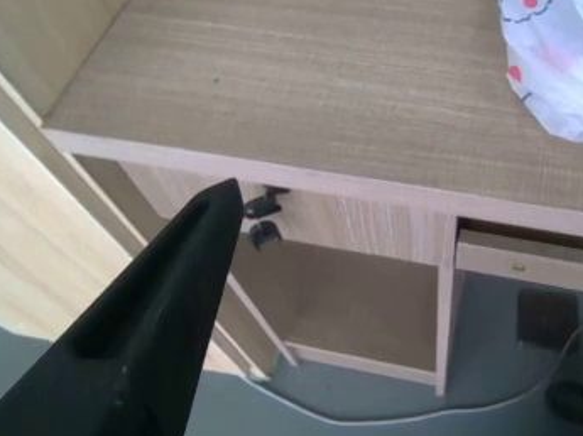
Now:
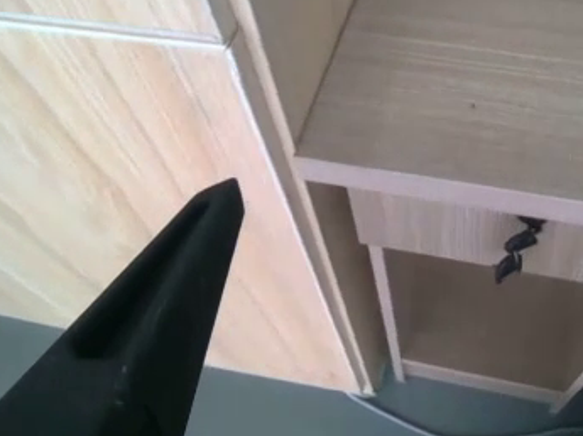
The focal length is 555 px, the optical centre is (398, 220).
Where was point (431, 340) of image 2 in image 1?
[315, 323]
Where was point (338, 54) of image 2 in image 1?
[108, 36]
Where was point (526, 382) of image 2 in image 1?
[403, 364]
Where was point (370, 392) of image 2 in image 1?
[263, 376]
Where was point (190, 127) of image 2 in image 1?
out of view
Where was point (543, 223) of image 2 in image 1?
[287, 192]
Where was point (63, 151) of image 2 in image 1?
out of view
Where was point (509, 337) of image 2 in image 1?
[390, 320]
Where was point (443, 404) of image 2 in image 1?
[334, 387]
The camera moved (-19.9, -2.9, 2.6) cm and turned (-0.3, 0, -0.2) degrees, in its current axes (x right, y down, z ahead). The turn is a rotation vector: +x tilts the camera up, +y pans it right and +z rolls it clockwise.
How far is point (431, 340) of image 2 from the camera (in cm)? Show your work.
Same point in image 1: (315, 323)
Lens distortion: small
With the camera's turn undone = (315, 323) rotated by (0.3, 0, 0.2) degrees = (315, 320)
Parallax in x = 315 − 431 = -116 px
Pixels from centre = 315 − 398 = -83 px
Depth = (focal length × move right − pixels from centre × move ahead) / parallax = (555 × (-19.9) − (-83) × 2.6) / (-116) = (-11044.5 − (-215.8)) / (-116) = -10828.7 / (-116) = 93.4 cm
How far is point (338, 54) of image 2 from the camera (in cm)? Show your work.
Same point in image 1: (108, 36)
Lens distortion: small
With the camera's turn undone = (108, 36) rotated by (0.3, 0, 0.2) degrees = (108, 32)
Parallax in x = 108 − 338 = -230 px
Pixels from centre = 108 − 398 = -290 px
Depth = (focal length × move right − pixels from centre × move ahead) / parallax = (555 × (-19.9) − (-290) × 2.6) / (-230) = (-11044.5 − (-754)) / (-230) = -10290.5 / (-230) = 44.7 cm
